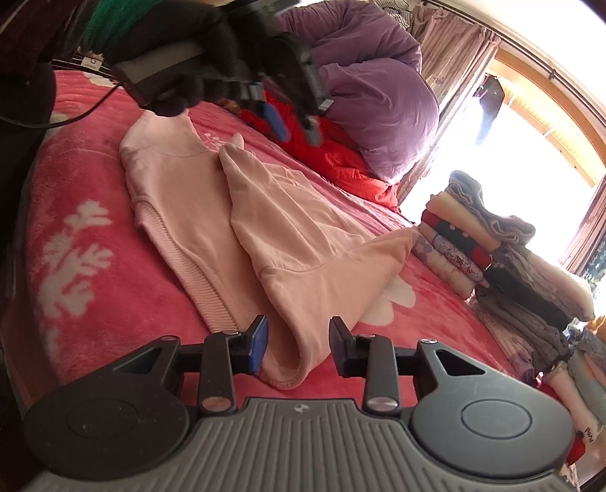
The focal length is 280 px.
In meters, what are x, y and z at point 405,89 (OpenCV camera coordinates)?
(0.292, -0.461, 0.642)

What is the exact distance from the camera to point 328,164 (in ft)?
2.243

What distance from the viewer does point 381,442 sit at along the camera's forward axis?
4.3 centimetres

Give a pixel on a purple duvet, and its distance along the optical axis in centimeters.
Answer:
[379,95], 62.9 centimeters

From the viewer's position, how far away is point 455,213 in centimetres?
50.4

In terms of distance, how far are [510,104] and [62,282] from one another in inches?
145.75

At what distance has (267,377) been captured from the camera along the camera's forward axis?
14.5 cm

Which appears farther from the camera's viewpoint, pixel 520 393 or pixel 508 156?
pixel 508 156

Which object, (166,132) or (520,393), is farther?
(166,132)

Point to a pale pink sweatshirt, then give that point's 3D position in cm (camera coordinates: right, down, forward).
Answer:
(197,212), at (-8.7, -3.7, 22.7)

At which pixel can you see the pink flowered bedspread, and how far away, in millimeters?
(76, 212), 139 millimeters

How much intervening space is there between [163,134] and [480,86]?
2728mm

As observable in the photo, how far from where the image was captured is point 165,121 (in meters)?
0.357

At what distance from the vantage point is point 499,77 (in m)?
1.899

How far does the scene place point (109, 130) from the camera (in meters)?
0.241

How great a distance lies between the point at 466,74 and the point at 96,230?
250.9cm

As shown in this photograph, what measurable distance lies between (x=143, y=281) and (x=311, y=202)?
0.297 metres

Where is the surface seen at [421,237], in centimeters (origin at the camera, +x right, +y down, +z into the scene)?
(25.8, -4.0, 56.0)

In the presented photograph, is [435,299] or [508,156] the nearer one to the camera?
[435,299]

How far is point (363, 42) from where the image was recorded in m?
0.669
